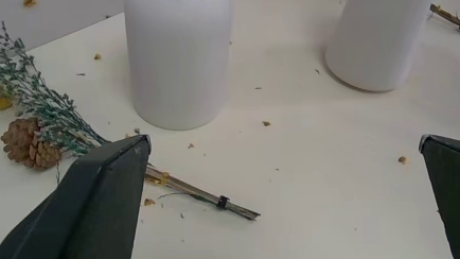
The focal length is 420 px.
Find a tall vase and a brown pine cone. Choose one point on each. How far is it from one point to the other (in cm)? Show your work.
Tall vase: pixel (178, 3), depth ≈ 26.8 cm
Brown pine cone: pixel (23, 147), depth ≈ 27.7 cm
Gap in the image plane ≈ 14.0 cm
Depth gap = 27.7 - 26.8 = 0.9 cm
Straight-line distance = sqrt(gap in the image plane^2 + depth gap^2) = sqrt(14.0^2 + 0.9^2) = 14.0 cm
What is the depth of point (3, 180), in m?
0.28
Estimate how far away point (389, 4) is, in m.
0.34
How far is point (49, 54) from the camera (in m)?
0.38
